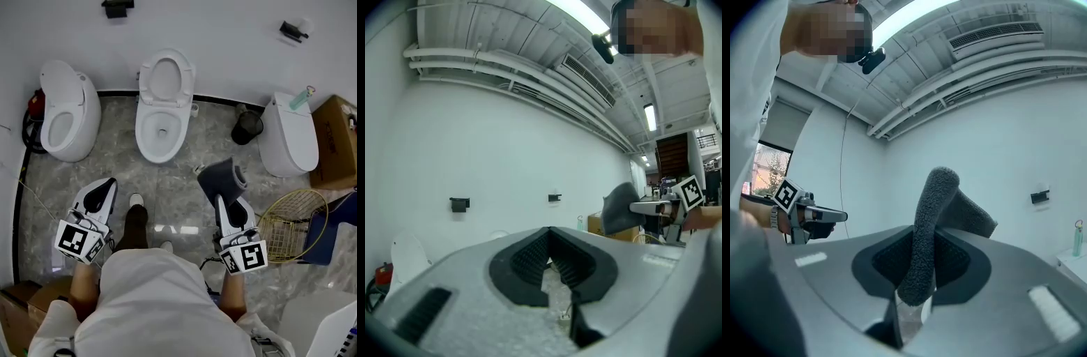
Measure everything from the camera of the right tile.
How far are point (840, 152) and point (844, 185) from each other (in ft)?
1.753

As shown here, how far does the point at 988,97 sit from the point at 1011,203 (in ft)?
4.682

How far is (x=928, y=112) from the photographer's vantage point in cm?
166.5

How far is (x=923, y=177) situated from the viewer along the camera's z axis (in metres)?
1.499

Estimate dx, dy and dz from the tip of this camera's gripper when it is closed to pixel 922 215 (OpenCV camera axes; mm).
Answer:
(4, -14, -10)

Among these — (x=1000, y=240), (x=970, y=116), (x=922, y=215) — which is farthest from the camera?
(x=970, y=116)

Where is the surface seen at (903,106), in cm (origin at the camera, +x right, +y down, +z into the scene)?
(-9.3, -104.7, 135.4)

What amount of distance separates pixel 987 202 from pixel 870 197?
1739mm

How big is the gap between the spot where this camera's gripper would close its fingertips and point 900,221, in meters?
1.672

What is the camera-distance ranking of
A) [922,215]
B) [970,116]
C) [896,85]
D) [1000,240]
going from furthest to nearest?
[896,85], [970,116], [1000,240], [922,215]

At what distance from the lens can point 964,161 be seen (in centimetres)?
113.9

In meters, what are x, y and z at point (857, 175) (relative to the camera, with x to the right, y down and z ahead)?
(-0.869, -0.038, 1.729)

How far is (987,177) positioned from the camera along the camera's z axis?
0.926 metres

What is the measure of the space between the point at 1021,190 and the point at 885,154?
233.7 centimetres

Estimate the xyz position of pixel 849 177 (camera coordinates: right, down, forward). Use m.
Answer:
(-0.952, -0.002, 1.622)

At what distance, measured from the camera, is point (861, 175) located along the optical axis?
179.4 cm

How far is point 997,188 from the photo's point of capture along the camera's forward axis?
841 mm

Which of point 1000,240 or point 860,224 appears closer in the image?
point 1000,240

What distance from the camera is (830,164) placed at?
1.436 m

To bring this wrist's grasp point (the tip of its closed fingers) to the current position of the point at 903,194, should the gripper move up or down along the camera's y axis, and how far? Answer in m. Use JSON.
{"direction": "down", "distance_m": 0.205}

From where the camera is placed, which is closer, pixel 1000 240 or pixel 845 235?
pixel 1000 240

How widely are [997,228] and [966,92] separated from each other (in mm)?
1801

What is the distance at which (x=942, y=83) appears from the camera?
969 mm

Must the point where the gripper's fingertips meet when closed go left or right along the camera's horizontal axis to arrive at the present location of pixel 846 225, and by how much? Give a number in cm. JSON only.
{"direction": "left", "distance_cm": 93.5}

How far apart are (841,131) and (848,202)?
1171 millimetres

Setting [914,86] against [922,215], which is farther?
[914,86]

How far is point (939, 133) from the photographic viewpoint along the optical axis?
1445mm
